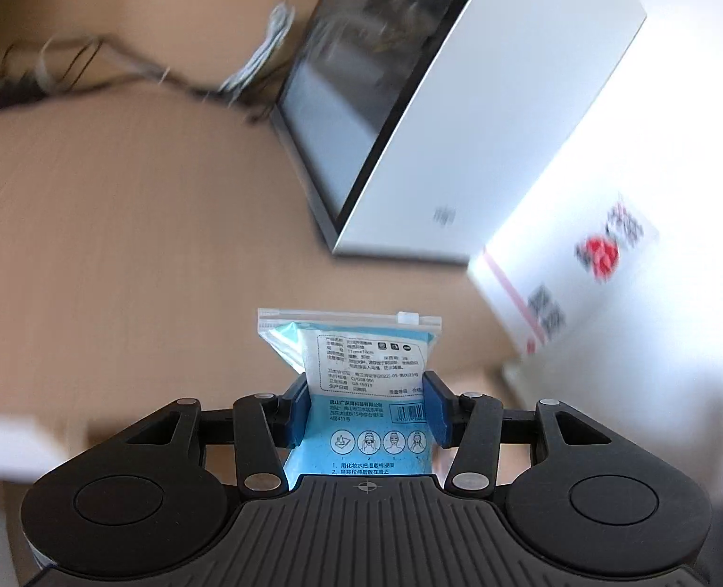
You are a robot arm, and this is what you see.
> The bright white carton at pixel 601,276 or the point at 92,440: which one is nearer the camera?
the point at 92,440
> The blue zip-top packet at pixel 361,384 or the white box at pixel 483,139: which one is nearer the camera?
the blue zip-top packet
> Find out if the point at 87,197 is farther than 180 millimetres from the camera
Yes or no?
yes
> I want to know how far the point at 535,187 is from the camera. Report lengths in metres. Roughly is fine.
0.37 metres
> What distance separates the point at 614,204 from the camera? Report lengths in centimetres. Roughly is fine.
29 centimetres
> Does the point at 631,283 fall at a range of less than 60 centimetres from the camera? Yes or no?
yes
